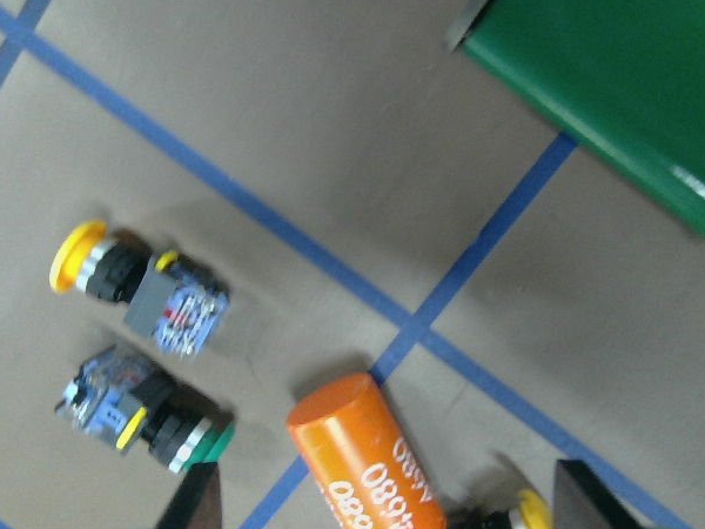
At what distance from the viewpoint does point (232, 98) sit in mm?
261

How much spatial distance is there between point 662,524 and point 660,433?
0.05 m

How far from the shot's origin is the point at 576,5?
0.18 m

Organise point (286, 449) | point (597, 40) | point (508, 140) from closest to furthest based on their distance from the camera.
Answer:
point (597, 40)
point (508, 140)
point (286, 449)

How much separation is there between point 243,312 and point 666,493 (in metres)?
0.23

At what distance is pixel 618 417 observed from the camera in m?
0.27

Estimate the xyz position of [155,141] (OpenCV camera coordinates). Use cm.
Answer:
(-9.6, -6.0, 26.6)

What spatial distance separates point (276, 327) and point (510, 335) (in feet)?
0.38

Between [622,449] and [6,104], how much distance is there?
1.158ft

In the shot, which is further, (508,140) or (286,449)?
(286,449)

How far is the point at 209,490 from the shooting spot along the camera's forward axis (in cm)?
13.2

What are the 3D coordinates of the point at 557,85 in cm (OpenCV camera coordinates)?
(6.9, -6.0, 18.3)

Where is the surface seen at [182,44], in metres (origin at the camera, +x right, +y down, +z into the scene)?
(-0.081, -0.105, 0.258)

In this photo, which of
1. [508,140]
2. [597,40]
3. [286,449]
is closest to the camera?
[597,40]

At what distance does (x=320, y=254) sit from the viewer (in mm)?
269

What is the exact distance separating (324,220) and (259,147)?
4.7 cm

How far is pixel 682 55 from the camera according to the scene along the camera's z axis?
0.18 m

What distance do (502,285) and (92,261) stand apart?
193 millimetres

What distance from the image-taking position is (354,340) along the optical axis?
0.902 feet

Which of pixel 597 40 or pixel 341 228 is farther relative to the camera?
pixel 341 228

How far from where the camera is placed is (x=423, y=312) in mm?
270

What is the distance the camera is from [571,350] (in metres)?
0.27
